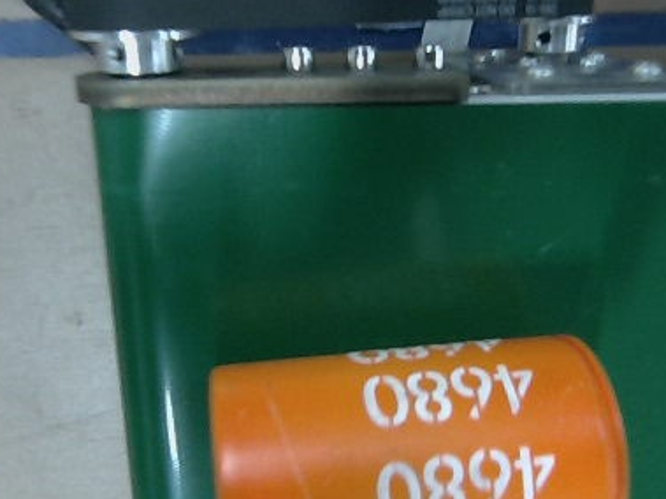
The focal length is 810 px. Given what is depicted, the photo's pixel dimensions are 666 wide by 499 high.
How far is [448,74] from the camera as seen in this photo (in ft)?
0.57

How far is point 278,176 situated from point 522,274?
6.2cm

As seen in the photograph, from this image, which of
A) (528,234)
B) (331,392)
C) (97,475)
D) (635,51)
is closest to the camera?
(331,392)

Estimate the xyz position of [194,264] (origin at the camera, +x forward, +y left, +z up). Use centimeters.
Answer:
(17.9, 3.1, -0.3)

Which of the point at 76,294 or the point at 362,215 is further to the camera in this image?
the point at 76,294

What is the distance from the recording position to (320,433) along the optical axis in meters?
0.16

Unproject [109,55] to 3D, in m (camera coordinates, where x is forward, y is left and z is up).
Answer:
(0.165, 0.045, 0.039)

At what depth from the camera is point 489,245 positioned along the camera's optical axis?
0.19 m

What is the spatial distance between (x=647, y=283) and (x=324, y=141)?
85 millimetres

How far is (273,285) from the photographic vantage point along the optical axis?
7.22 inches

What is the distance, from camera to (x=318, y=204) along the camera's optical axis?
178mm

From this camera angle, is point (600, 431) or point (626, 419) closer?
point (600, 431)

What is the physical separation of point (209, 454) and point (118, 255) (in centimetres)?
5.4

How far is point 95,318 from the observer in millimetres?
257

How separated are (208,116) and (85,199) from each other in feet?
0.30

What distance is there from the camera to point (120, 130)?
0.17m

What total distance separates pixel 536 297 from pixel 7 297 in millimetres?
160

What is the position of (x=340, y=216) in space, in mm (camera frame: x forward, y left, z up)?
(179, -2, 7)

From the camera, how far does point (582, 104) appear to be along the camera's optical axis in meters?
0.18

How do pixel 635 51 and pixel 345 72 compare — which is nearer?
pixel 345 72

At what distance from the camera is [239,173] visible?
0.567 ft

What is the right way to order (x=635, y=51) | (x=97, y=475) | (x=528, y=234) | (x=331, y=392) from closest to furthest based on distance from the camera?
(x=331, y=392) → (x=528, y=234) → (x=635, y=51) → (x=97, y=475)
